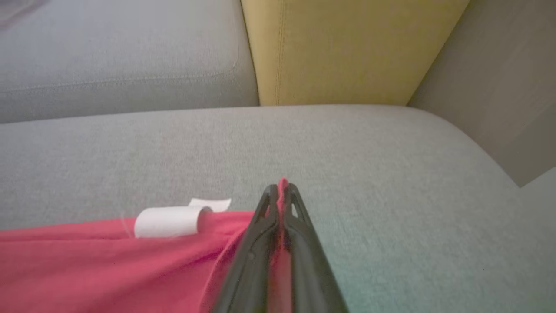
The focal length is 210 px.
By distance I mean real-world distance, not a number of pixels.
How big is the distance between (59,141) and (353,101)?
0.420m

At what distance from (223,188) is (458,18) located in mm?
422

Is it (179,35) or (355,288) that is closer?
(355,288)

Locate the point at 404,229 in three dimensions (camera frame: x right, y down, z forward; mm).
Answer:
(104, 46, 175)

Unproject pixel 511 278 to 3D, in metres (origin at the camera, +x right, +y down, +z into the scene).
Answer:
(0.187, 0.084, 0.160)

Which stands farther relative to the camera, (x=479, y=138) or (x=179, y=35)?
(x=179, y=35)

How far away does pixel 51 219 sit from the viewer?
153mm

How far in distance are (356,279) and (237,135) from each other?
175mm

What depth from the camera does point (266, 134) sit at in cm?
24.0

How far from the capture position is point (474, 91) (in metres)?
0.330

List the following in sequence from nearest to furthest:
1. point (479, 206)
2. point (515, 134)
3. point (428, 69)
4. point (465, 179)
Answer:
1. point (479, 206)
2. point (465, 179)
3. point (515, 134)
4. point (428, 69)

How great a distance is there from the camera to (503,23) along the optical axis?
0.902 ft

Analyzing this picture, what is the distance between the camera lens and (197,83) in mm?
382

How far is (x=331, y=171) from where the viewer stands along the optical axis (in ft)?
0.681

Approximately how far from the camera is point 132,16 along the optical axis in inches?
17.05

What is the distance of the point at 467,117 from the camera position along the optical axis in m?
0.346

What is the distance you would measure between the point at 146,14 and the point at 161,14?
0.097 ft

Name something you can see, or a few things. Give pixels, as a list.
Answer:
- small white label (167,221)
